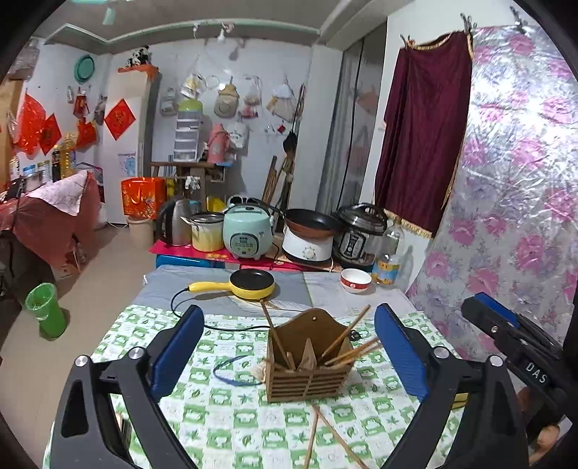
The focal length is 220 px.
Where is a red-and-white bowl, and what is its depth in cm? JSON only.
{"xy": [356, 280], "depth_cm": 78.2}
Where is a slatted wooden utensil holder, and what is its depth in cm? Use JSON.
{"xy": [307, 375], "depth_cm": 32.6}
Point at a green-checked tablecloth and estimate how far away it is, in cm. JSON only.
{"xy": [217, 415], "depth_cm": 29.9}
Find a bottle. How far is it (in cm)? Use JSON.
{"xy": [388, 256], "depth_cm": 82.8}
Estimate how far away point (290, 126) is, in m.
2.108
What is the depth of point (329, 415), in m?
0.331
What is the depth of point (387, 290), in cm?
83.8
